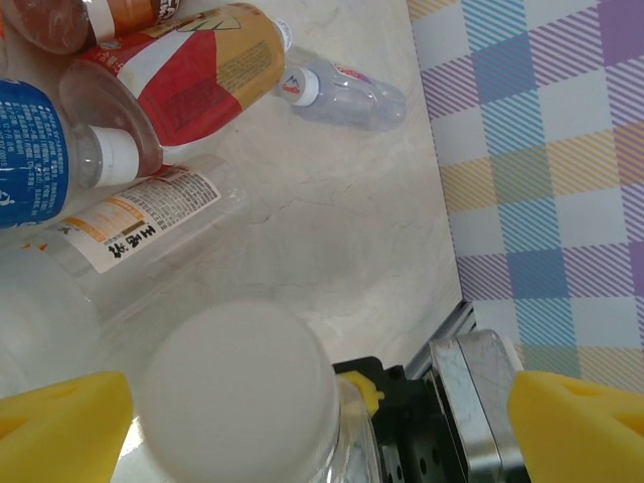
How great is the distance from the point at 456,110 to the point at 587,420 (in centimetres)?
70.9

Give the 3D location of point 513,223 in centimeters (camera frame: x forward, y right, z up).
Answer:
(68.4, 34.4, 3.3)

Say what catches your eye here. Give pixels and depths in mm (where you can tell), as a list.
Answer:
- white-capped bottle [236,386]
- blue-labelled bottle [35,151]: 155 mm
- red-and-orange bottle [192,70]: 216 mm

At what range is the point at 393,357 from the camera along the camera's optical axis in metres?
0.49

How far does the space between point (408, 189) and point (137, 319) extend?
0.44 metres

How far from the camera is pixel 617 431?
0.06 m

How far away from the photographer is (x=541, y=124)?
0.63 m

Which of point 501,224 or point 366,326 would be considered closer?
point 366,326

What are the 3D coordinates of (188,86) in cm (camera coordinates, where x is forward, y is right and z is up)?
(21.3, -6.9, 8.5)

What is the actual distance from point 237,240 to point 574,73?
585mm

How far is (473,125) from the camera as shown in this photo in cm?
68.4

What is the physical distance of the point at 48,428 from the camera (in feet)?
0.22

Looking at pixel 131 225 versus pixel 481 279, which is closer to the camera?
pixel 131 225

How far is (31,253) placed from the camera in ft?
0.53

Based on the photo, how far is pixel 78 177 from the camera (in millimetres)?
185

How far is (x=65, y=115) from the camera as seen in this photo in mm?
213

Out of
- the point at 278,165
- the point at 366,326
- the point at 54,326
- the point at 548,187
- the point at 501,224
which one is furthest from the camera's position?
the point at 501,224

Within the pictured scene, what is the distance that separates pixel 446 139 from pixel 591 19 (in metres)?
0.26
